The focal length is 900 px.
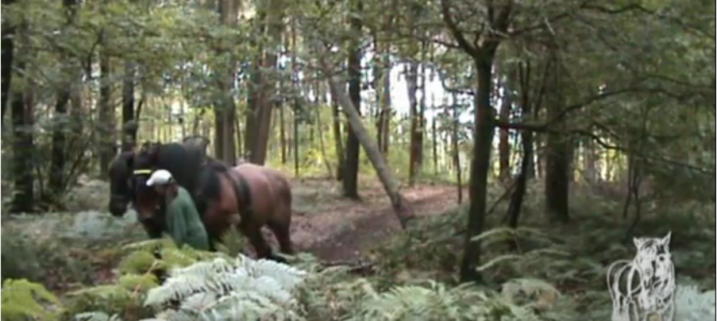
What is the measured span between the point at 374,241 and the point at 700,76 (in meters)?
4.59

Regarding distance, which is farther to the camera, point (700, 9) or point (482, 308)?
point (700, 9)

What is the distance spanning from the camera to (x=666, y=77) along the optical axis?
510 centimetres

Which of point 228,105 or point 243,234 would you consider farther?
point 228,105

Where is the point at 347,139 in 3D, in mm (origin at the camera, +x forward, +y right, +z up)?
(12930, -161, 299)

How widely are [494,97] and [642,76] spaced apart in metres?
1.67

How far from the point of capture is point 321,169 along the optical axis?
757 inches

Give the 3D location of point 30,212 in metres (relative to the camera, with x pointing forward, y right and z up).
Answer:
(9.02, -3.28, -0.52)

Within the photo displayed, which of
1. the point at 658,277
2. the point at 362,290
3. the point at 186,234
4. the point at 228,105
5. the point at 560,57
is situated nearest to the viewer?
the point at 658,277

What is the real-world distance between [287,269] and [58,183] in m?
6.92

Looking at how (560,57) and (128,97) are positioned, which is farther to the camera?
(128,97)

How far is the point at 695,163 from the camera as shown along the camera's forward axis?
552 centimetres

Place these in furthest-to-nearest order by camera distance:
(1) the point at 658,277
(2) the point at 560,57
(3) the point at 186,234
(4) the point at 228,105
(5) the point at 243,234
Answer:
(4) the point at 228,105 → (5) the point at 243,234 → (2) the point at 560,57 → (3) the point at 186,234 → (1) the point at 658,277

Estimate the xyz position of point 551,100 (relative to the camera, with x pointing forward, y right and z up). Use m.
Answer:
(6.05, 1.30, 0.41)

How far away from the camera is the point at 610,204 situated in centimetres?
745

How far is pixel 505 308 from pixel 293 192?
34.2ft

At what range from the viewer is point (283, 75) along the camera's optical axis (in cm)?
798

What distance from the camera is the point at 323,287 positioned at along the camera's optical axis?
360cm

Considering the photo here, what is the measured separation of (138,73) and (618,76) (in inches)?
184

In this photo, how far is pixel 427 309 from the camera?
3.26 m

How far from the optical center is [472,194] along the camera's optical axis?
5449mm

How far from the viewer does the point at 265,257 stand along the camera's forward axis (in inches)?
259

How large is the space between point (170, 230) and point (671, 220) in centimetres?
335
